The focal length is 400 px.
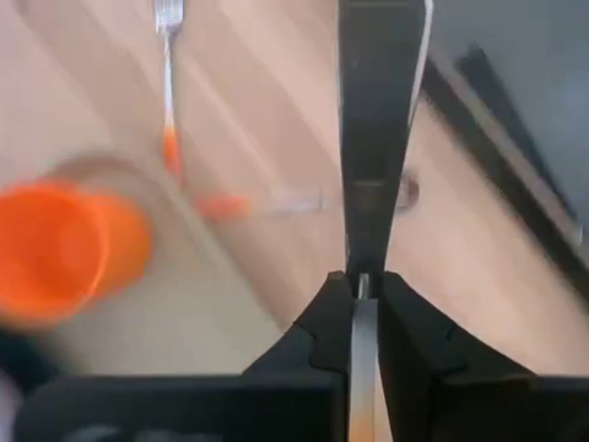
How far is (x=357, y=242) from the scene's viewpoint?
9.4cm

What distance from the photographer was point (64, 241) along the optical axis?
0.32 meters

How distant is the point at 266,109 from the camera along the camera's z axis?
350 mm

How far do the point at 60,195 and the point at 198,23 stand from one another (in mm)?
186

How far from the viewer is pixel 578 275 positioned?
0.34 meters

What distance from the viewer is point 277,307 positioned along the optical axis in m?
0.34

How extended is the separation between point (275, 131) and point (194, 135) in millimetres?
70

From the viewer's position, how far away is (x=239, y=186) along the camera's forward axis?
1.152 feet

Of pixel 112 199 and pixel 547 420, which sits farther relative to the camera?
pixel 112 199

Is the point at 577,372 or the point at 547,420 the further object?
the point at 577,372

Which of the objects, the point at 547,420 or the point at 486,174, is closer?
the point at 547,420

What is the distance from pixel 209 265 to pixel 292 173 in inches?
4.23

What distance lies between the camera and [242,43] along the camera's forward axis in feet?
1.15

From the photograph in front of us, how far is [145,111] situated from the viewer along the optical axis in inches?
13.94

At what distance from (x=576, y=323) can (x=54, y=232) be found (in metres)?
0.45

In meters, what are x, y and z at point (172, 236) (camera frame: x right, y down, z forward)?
(-0.104, 0.013, 0.350)

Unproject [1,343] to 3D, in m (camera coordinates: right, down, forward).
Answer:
(-0.238, 0.100, 0.343)

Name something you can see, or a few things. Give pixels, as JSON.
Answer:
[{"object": "knife", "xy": [373, 123]}, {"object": "orange handle", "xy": [362, 430]}]
